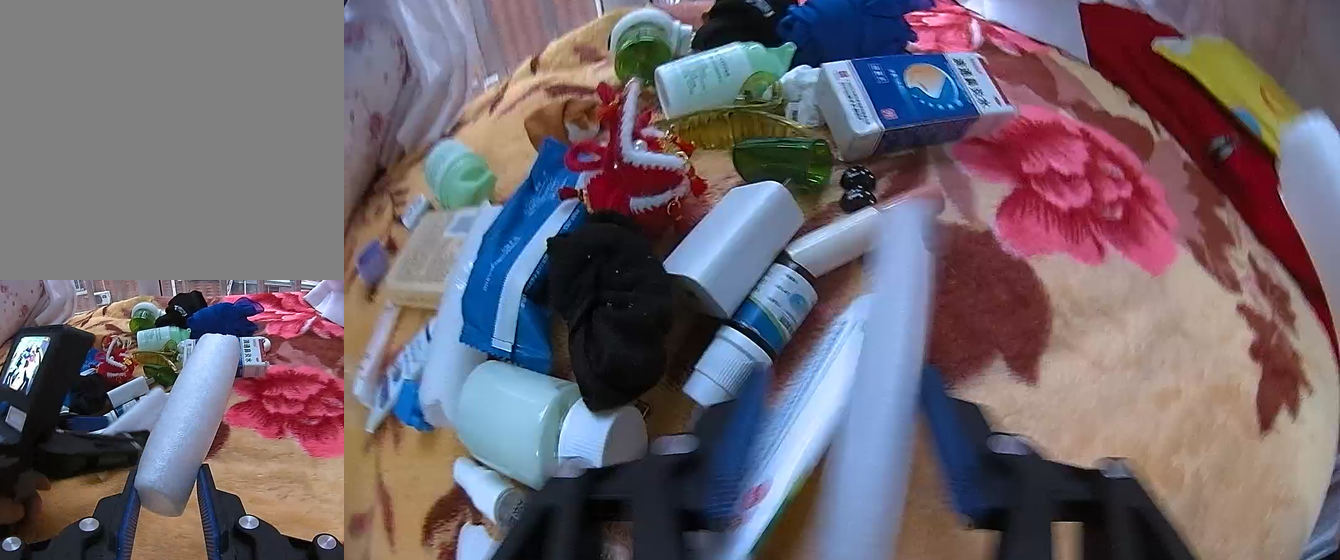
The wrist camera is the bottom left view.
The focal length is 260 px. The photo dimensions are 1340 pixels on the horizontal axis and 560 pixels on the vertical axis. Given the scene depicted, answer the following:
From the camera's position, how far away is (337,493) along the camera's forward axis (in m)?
0.20

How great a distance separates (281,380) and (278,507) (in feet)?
0.65

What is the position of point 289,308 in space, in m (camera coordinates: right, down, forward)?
(0.263, -0.246, 0.498)

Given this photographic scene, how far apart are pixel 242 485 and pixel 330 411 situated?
162 millimetres

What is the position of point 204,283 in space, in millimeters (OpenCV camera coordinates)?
(95, -396, 676)

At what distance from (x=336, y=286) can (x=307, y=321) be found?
120 mm

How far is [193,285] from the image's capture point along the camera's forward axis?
68.7 centimetres

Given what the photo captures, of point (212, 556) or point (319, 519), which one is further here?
point (319, 519)

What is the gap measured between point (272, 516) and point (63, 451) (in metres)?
0.17

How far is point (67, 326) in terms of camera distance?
153mm

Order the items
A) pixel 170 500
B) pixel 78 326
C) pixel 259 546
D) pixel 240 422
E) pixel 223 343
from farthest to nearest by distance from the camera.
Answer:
pixel 78 326 > pixel 240 422 > pixel 223 343 > pixel 170 500 > pixel 259 546

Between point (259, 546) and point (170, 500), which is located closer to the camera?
point (259, 546)

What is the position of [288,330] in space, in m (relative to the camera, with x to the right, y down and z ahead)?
(0.222, -0.169, 0.436)

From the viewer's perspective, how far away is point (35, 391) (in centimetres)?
14.1

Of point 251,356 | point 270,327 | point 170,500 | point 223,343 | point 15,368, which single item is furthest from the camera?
point 270,327

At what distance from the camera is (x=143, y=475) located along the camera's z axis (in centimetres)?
10.2

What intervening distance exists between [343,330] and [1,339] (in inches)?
31.45

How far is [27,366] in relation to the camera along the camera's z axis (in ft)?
0.51

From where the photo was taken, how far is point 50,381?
148mm

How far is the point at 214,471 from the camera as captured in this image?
254 millimetres

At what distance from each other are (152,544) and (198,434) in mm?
121

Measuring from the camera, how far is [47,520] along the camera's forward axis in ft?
0.68

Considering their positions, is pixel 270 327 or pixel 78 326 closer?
pixel 270 327
